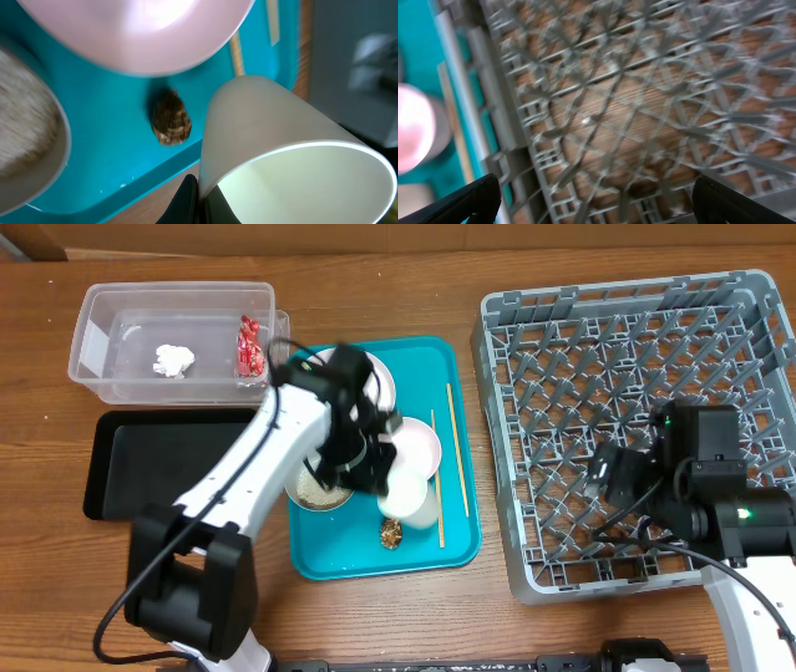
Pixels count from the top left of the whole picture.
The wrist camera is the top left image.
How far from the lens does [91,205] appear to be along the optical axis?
209 mm

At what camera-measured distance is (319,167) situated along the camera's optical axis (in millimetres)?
113

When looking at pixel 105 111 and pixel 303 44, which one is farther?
pixel 303 44

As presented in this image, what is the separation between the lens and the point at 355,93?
21.1cm

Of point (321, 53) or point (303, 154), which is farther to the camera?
point (321, 53)

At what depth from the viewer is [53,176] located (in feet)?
0.397

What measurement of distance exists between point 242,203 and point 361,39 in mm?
177

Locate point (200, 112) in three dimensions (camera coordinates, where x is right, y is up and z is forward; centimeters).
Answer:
(0.2, 0.0, 20.6)

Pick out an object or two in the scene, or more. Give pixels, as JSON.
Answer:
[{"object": "white cup", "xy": [292, 149]}]

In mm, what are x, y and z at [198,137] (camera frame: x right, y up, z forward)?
(-2, -27, 223)

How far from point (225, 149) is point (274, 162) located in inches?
2.85

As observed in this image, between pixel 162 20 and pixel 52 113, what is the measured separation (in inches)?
3.68

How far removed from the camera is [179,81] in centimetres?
17.7

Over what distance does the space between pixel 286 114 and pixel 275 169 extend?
65 millimetres

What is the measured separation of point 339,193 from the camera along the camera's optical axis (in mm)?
103

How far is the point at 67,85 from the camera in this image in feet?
0.465

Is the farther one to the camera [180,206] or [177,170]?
[177,170]

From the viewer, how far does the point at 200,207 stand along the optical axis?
72mm
